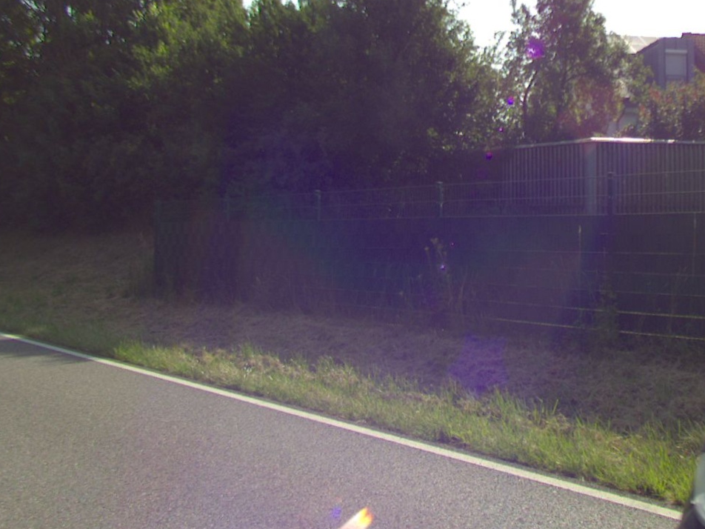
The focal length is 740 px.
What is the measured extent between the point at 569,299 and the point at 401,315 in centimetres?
246

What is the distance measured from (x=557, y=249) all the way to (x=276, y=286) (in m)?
5.31

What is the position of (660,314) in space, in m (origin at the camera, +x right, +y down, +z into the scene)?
(3.10, 0.50, 7.14)

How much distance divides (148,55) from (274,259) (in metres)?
11.0

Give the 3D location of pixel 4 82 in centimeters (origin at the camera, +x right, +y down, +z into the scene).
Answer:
(-1241, -643, 2828)

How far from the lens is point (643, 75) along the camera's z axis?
20114mm

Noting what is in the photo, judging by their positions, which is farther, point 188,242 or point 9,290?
point 9,290

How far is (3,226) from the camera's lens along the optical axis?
31.6 meters

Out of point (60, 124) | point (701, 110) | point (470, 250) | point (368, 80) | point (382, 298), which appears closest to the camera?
point (470, 250)

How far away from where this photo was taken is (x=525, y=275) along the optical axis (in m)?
8.31

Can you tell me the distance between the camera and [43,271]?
22.3 meters

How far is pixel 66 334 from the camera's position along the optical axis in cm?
1170

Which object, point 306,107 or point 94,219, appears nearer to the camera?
point 306,107

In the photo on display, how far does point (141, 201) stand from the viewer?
2195 centimetres

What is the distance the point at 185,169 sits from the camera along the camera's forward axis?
19817 millimetres

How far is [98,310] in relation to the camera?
46.1 feet

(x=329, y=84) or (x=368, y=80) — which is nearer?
(x=329, y=84)

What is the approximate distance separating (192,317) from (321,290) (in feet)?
8.29

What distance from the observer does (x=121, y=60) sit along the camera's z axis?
81.3 feet

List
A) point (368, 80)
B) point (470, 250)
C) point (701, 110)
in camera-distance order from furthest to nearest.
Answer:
point (368, 80), point (701, 110), point (470, 250)

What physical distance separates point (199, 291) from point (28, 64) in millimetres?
18823

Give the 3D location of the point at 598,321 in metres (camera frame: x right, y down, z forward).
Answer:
(2.58, 0.59, 7.53)

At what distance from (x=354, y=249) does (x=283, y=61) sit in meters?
9.73
